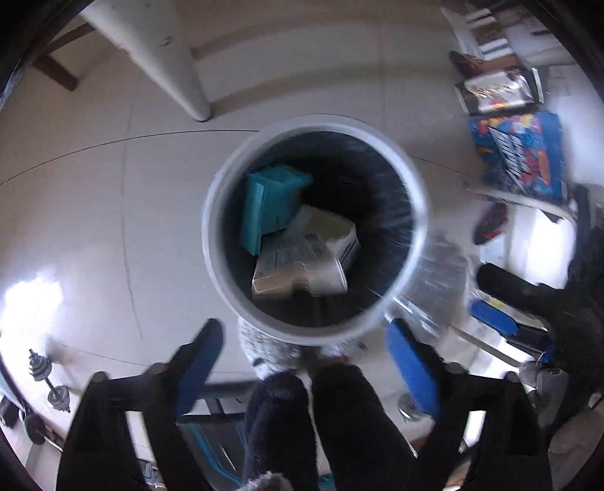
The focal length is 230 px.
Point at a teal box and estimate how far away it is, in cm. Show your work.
Pixel: (269, 206)
Endpoints: (245, 249), (286, 165)
Apparent size = sqrt((286 - 245)**2 + (249 - 165)**2) = 93 px
Physical size ~ 11.0 cm
Distance = focal length * physical size / apparent size = 230 * 11.0 / 93 = 27.2 cm
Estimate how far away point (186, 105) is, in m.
0.28
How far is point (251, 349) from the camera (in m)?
0.47
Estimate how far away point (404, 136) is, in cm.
48.1
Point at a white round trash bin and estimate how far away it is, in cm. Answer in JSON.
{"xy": [315, 332], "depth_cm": 25.7}
